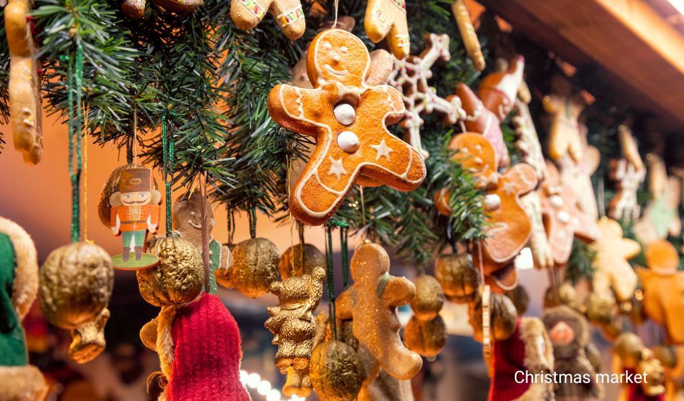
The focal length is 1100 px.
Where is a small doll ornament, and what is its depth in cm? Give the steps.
Location: (343, 127)
Opposite edges: (330, 29), (334, 212)
Size in pixels = sqrt((334 - 330)^2 + (212 - 29)^2) = 183 px
Real size: about 9.0 cm
Depth = focal length * real size / size in pixels = 1100 * 9.0 / 183 = 54.1 cm
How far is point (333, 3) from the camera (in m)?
0.66
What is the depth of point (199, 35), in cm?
56.2
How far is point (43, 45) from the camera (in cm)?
47.3
